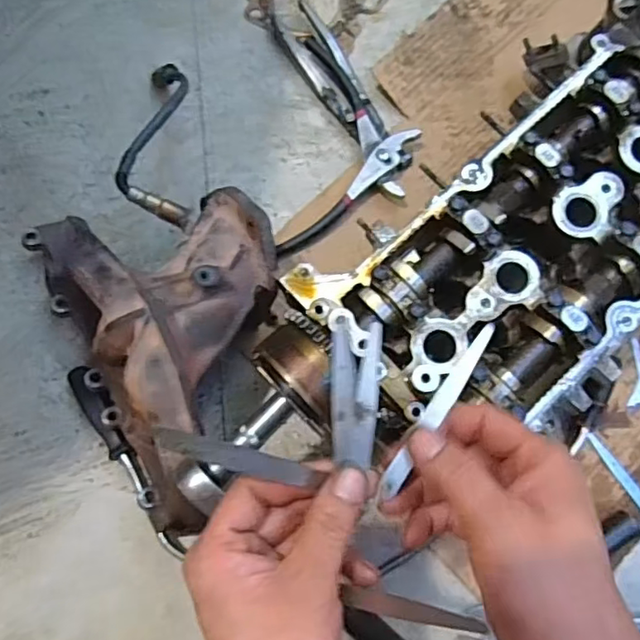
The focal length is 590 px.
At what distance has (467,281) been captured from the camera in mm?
448

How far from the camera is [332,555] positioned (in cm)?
26.1

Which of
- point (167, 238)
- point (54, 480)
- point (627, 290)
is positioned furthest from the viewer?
point (167, 238)

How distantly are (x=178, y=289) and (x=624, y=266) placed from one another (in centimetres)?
32.4

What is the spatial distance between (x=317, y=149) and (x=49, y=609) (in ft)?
1.61

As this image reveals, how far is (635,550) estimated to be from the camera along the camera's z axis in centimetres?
49.8

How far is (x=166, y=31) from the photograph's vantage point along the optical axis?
65.8 cm

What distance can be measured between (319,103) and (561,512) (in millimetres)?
497

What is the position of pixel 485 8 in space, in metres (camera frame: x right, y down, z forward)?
(0.174, -0.326, 0.628)

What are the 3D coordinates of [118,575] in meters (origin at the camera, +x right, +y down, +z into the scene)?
(-0.173, 0.221, 0.509)

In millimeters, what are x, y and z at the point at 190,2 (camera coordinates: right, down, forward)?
(-142, -350, 670)

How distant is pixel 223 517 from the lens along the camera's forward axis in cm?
28.0

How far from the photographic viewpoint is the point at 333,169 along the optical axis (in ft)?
1.99

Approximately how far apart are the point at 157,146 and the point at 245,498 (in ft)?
1.47

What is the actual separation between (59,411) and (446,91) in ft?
1.62

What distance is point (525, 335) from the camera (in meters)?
0.43

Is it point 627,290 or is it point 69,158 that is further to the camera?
point 69,158

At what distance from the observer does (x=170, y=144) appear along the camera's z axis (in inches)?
24.50

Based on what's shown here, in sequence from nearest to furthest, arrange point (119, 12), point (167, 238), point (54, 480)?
point (54, 480)
point (167, 238)
point (119, 12)

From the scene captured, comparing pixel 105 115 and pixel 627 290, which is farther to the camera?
pixel 105 115

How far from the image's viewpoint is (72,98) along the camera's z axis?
642 mm

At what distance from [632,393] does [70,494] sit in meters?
0.52

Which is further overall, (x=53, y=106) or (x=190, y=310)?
(x=53, y=106)
